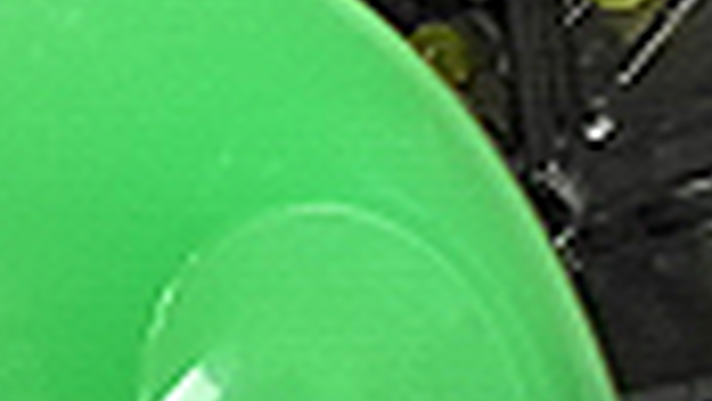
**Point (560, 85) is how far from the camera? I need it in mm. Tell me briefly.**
The distance from the camera to point (560, 85) is 671 millimeters.

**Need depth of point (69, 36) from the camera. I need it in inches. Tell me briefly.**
Relative to the camera, point (69, 36) sits at a depth of 6.6 inches.

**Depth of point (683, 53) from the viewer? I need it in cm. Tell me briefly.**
Point (683, 53) appears at a camera distance of 62.0 centimeters.

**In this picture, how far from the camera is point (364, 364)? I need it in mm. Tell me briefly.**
From where the picture was taken, point (364, 364) is about 171 millimeters away.

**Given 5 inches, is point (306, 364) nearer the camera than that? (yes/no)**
No

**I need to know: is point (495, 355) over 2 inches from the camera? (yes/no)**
Yes

